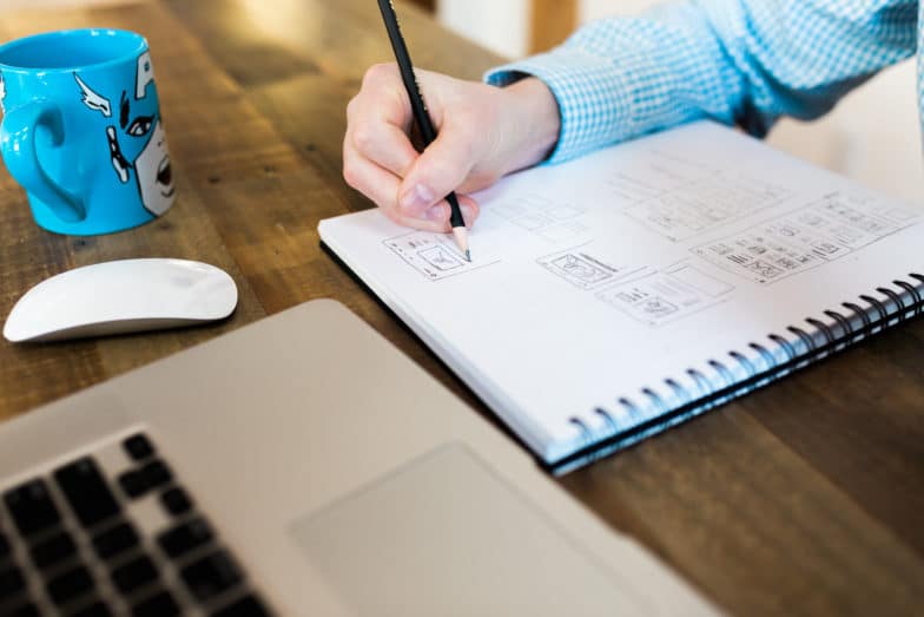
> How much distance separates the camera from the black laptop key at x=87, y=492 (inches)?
18 inches
